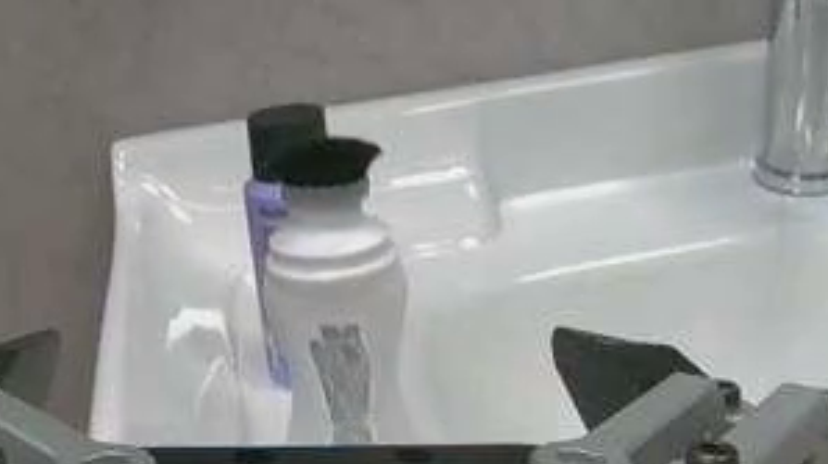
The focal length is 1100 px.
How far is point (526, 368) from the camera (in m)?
0.561
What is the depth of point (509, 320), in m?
0.567
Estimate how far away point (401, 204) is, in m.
0.628
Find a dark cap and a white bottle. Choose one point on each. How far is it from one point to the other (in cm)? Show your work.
Dark cap: pixel (332, 162), depth ~ 33.1 cm
White bottle: pixel (337, 282), depth ~ 32.3 cm
Offset across the image ~ 3.5 cm
Depth offset = 33.1 - 32.3 = 0.8 cm
Straight-line distance = sqrt(offset across the image**2 + depth offset**2) = sqrt(3.5**2 + 0.8**2) = 3.6 cm
